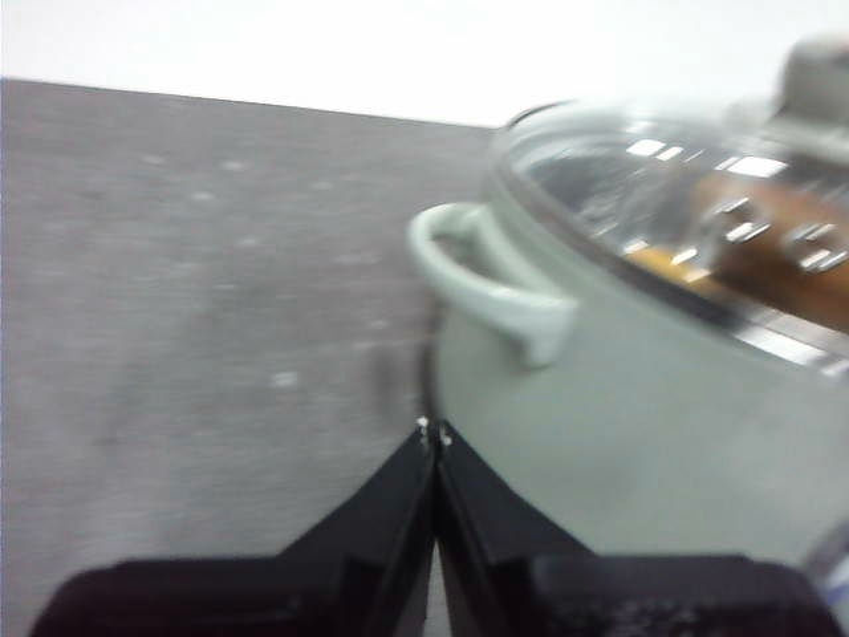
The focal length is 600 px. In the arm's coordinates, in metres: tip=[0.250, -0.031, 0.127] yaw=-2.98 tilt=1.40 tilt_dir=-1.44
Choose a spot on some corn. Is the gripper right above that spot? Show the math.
Corn: pixel (783, 258)
Going straight down, the gripper lands: below the image
Gap right in the image ≈ 0.096 m
Gap up in the image ≈ 0.058 m
Image right, in the arm's axes = (cos(yaw), sin(yaw)) = (cos(-2.98), sin(-2.98)) = (-0.987, -0.161)
Image up, in the arm's axes = (-sin(yaw), cos(yaw)) = (0.161, -0.987)
Move = gap right × image right + gap up × image up = 0.096 × (-0.987, -0.161) + 0.058 × (0.161, -0.987) = (-0.085, -0.073) m
Goal = tip + move = (0.250, -0.031) + (-0.085, -0.073) = (0.165, -0.104) m
Length of the move = √((-0.085)² + (-0.073)²) = 0.112 m
Lined up (within 0.02 m)? 0.112 ≥ 0.02, so no
